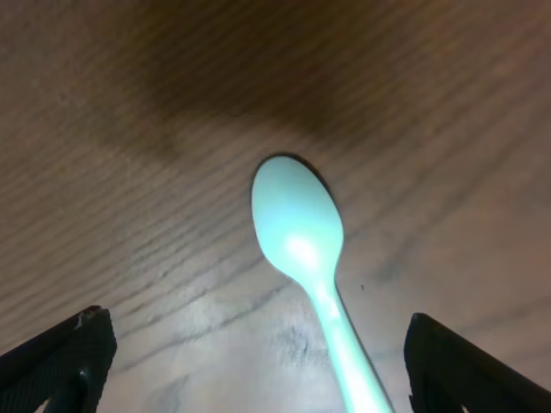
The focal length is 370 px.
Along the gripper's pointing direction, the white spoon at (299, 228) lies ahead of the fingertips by five centimetres.
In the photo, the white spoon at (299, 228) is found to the right of the gripper.
